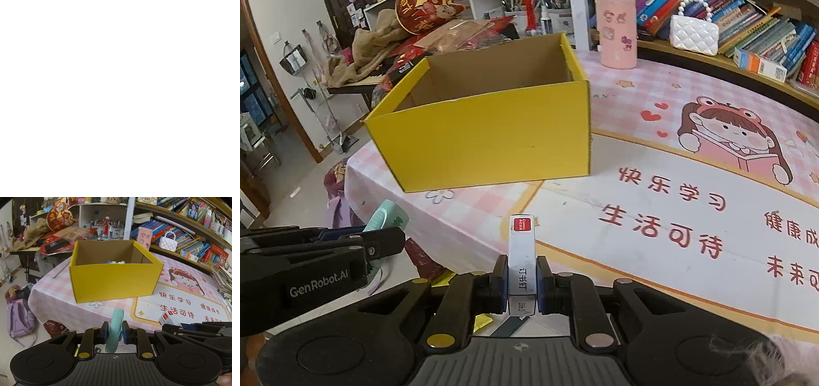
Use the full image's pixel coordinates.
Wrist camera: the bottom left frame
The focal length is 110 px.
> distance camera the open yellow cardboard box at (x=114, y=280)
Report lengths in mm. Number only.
274
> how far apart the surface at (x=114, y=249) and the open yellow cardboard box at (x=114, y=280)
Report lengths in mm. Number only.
221
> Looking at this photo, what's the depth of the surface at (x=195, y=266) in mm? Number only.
656
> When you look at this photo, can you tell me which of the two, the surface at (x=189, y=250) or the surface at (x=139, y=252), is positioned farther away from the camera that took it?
surface at (x=189, y=250)
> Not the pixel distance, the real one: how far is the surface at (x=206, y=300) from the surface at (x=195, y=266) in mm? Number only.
420
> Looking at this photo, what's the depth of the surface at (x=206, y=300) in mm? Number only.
384
